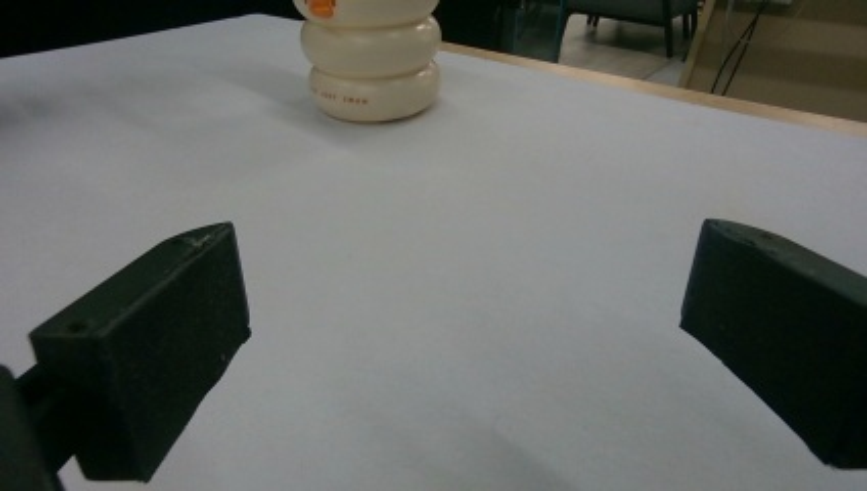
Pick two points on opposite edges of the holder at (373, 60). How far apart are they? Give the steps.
Physical size ≈ 8.8 cm
Edges: (309, 61), (434, 61)
Size in the image = 434 − 309 = 125 px
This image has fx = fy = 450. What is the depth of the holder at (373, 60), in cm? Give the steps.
Distance = focal length × physical size ÷ size in the image = 450 × 8.8 ÷ 125 = 31.7 cm
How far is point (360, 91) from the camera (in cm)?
30.8
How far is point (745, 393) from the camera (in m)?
0.146
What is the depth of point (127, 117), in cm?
34.4
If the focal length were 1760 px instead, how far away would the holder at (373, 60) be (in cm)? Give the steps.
Distance = focal length × physical size ÷ size in the image = 1760 × 8.8 ÷ 125 = 123.9 cm
